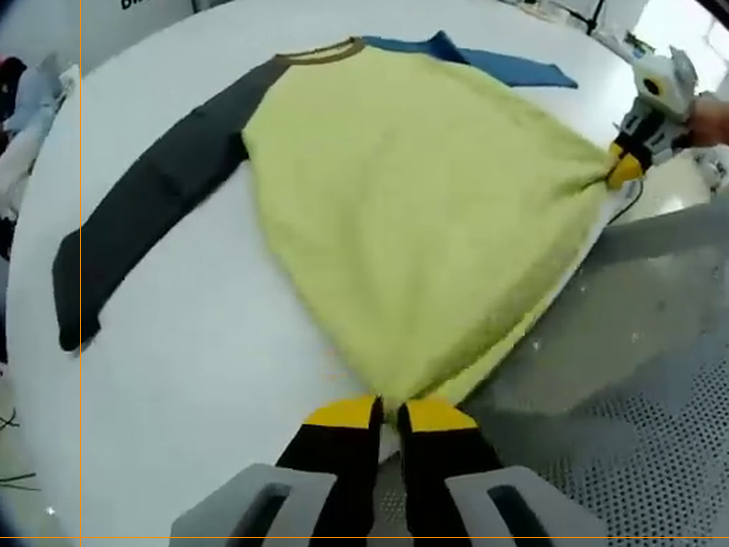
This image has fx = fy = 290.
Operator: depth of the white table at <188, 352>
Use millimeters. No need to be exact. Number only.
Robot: 160
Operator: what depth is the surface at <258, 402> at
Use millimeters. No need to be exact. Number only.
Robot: 151
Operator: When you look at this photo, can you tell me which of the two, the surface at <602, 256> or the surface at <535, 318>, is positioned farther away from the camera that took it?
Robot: surface at <602, 256>
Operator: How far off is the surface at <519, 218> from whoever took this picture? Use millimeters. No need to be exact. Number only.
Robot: 209
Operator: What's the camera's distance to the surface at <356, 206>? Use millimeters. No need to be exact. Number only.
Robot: 209
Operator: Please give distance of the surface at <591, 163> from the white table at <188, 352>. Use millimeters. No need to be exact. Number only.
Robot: 421
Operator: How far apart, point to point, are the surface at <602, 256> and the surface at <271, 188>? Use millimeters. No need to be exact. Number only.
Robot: 307
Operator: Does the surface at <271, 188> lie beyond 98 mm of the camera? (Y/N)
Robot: Y
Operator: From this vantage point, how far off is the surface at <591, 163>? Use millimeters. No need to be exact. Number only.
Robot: 244
